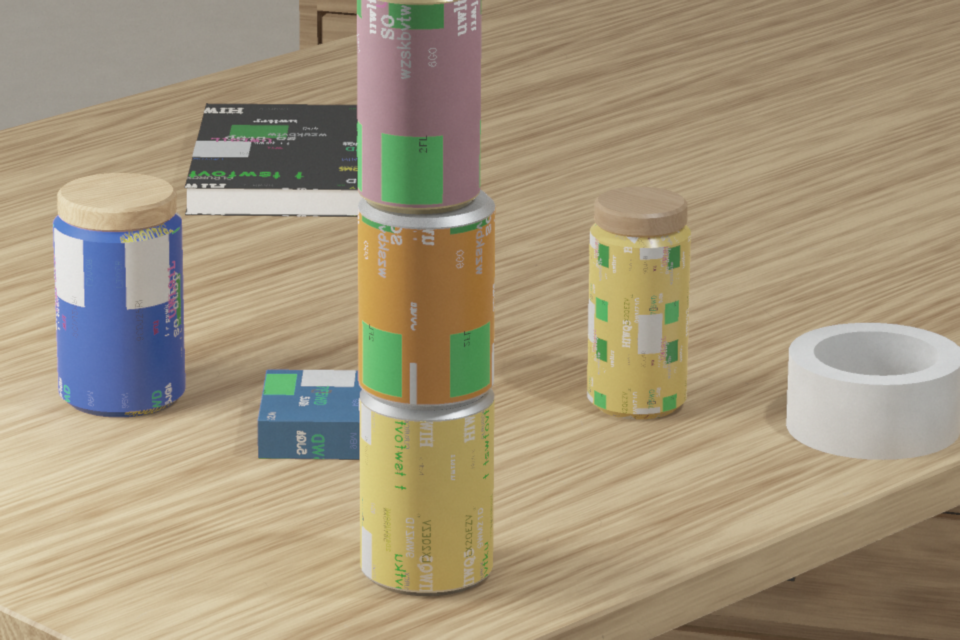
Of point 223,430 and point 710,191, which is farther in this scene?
point 710,191

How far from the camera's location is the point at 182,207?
2.864m

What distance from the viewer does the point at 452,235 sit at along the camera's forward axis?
2169 millimetres

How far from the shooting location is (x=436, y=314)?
7.160 ft

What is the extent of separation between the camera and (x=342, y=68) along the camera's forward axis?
125.29 inches

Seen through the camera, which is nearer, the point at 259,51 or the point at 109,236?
the point at 109,236

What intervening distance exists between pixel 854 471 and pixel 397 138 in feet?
1.365

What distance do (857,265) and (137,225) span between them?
557 mm

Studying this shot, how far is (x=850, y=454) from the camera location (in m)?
2.436

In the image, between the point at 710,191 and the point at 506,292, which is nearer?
the point at 506,292

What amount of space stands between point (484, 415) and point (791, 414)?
308 mm

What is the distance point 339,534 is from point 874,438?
337 mm

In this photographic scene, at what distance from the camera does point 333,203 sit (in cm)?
284.6

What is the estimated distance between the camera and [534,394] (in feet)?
8.302

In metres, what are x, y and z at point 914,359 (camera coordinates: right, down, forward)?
(0.266, 0.024, 2.497)

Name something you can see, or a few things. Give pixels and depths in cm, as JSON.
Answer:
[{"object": "box", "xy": [310, 415], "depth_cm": 242.7}, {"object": "can", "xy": [426, 305], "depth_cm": 218.0}]

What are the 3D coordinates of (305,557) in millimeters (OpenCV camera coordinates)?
(-98, 134, 2293)

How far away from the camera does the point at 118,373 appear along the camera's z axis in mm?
2473
